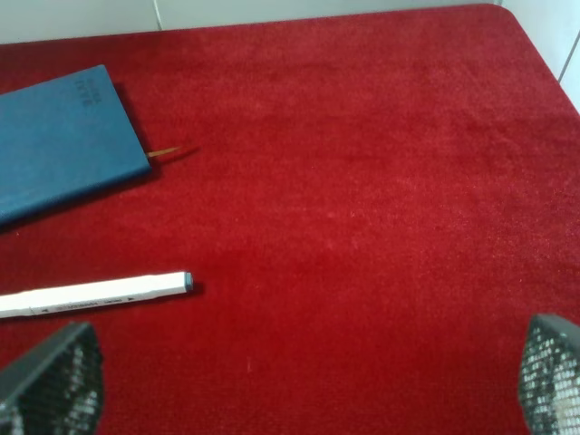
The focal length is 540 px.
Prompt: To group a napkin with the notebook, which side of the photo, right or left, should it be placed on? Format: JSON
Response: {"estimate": "left"}

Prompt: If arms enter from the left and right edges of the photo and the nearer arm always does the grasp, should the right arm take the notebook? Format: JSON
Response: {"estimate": "no"}

